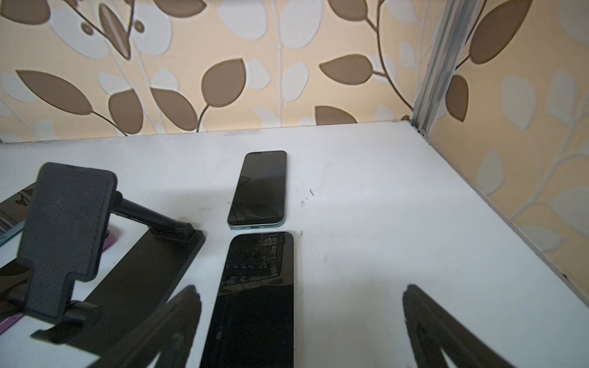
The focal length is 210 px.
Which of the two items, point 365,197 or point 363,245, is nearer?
point 363,245

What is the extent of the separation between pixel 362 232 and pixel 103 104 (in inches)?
22.06

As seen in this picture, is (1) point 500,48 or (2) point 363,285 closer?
(2) point 363,285

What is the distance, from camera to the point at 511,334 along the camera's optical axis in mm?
168

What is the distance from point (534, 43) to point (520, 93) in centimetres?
5.1

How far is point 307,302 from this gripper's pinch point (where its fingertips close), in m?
0.110

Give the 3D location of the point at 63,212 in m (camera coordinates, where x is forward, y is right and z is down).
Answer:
(0.141, -0.161, 0.021)

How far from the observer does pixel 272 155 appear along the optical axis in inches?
14.13

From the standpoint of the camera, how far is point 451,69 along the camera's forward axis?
359mm

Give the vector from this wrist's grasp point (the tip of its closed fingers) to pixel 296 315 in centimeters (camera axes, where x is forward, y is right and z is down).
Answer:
(8.8, -0.3, 6.2)

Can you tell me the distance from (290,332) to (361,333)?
0.193 ft

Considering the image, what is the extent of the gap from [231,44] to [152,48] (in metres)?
0.147

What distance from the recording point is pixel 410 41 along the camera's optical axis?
0.405 meters

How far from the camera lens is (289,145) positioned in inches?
15.72

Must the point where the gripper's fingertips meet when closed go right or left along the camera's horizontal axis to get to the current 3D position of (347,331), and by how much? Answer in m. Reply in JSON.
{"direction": "right", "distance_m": 0.040}

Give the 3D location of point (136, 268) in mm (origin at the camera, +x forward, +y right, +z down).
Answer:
(211, -166, 85)

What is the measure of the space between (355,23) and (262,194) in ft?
1.125

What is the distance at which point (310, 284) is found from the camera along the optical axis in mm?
203

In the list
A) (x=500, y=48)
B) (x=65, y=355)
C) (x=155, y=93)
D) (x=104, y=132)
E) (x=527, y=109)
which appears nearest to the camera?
(x=65, y=355)

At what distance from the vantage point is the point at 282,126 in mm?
489

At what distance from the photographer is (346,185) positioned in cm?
30.8

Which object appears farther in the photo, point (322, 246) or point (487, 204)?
point (487, 204)

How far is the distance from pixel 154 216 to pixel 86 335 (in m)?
0.097

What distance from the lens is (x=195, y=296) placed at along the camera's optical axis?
9.3cm

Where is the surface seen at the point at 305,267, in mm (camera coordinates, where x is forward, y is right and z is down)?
(216, 7, 85)

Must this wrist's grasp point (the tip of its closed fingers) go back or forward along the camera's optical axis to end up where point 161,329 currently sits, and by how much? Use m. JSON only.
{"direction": "back", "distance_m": 0.024}

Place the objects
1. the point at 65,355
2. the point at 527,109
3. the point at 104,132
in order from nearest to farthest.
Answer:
the point at 65,355
the point at 527,109
the point at 104,132
